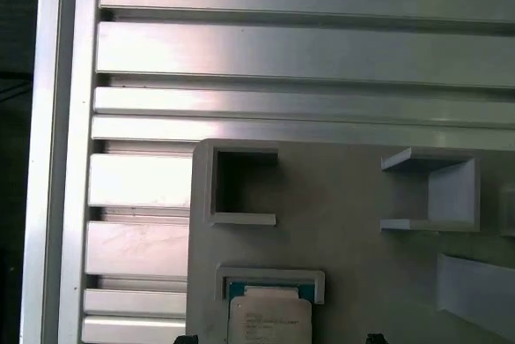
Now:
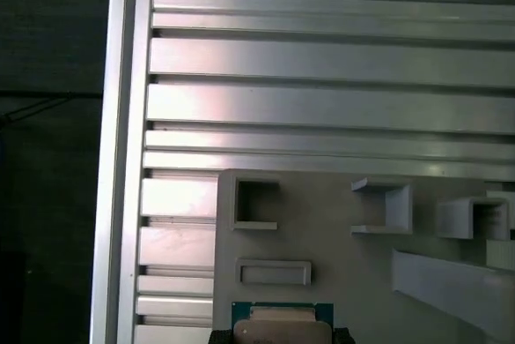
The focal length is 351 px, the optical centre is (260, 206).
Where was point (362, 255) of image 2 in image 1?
[396, 261]
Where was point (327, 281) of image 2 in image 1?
[348, 298]
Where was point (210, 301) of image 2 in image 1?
[183, 324]
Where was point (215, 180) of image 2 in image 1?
[189, 155]
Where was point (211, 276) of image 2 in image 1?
[184, 290]
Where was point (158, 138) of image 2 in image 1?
[113, 98]
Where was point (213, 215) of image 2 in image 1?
[187, 204]
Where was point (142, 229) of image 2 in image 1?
[90, 225]
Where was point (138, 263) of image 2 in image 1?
[85, 271]
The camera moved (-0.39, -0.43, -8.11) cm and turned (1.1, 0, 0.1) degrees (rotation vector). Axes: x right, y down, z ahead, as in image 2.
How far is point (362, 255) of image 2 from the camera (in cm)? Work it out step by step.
Same point in image 1: (396, 261)
Lens distortion: small
Corrected for the turn = (396, 261) rotated by (-1.1, 0, -0.1) degrees = (397, 268)
Shift in x = 397 - 362 = 35 px
Pixels from centre = 397 - 260 = 137 px
Depth = (focal length · move right - pixels from centre · move ahead) / shift = (351 · (-0.39) - 137 · (-8.11)) / 35 = (-136.89 - (-1111.07)) / 35 = 974.18 / 35 = 27.8 cm
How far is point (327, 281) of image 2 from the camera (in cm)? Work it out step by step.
Same point in image 1: (348, 298)
Lens distortion: small
Corrected for the turn = (348, 298) rotated by (-1.1, 0, -0.1) degrees = (349, 305)
Shift in y = 305 - 281 = 24 px
Pixels from centre = 305 - 206 = 99 px
Depth = (focal length · move down - pixels from centre · move ahead) / shift = (351 · (-0.43) - 99 · (-8.11)) / 24 = (-150.93 - (-802.89)) / 24 = 651.96 / 24 = 27.2 cm
